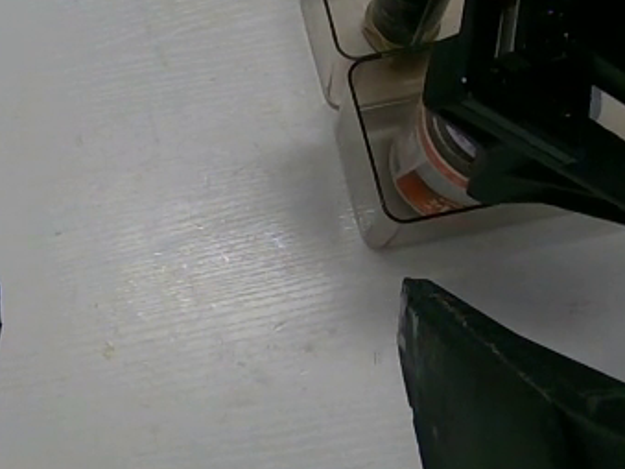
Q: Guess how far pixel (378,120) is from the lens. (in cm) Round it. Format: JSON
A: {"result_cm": 39}
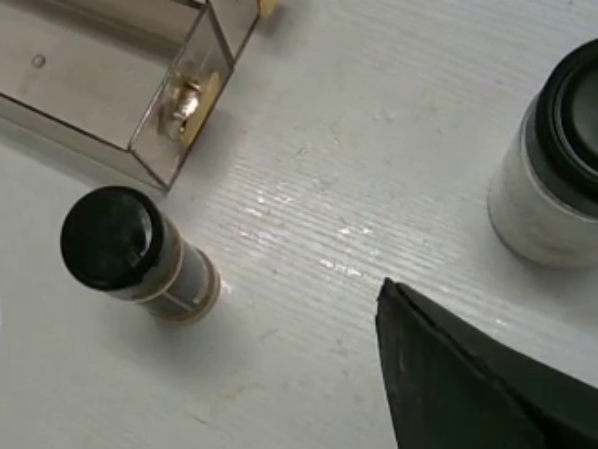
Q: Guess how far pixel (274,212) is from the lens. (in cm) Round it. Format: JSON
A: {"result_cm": 37}
